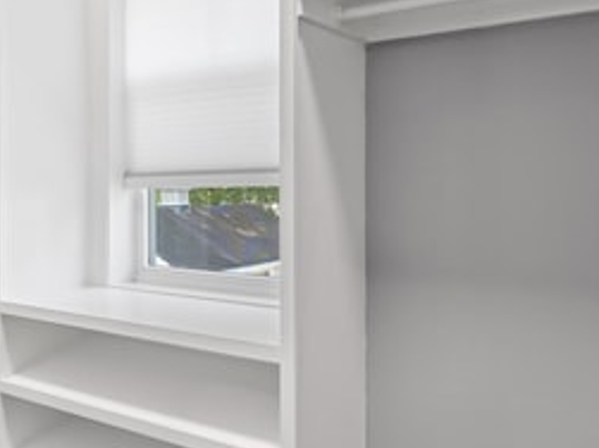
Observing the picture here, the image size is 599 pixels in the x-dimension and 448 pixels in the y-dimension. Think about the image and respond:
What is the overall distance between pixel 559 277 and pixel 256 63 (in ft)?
3.56

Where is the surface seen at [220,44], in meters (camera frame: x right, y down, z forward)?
(-0.27, -0.59, 2.24)

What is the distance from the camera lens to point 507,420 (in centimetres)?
176

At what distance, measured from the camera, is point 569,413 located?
1692 millimetres

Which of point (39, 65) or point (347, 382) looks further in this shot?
point (39, 65)

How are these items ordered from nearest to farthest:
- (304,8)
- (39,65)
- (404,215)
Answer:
1. (304,8)
2. (404,215)
3. (39,65)

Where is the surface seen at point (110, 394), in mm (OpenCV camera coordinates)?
(-563, 501, 2024)

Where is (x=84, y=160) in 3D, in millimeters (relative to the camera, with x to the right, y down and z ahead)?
(-800, -234, 2490)

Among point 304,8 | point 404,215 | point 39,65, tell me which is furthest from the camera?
point 39,65

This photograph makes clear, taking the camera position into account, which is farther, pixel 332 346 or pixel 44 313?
pixel 44 313

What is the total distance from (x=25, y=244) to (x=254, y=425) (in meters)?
1.02

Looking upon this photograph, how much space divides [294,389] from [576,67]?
972 millimetres

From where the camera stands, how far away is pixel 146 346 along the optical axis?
2.42 meters

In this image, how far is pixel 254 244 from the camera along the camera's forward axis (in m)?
2.28

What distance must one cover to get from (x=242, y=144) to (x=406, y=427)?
972 mm

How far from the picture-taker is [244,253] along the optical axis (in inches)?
90.8

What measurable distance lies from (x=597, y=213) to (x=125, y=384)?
4.54ft

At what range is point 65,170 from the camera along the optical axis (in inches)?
94.8

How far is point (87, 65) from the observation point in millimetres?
2474

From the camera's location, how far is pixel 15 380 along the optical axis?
217 centimetres

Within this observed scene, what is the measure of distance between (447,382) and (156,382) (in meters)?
0.86

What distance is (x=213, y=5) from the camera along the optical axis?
225cm
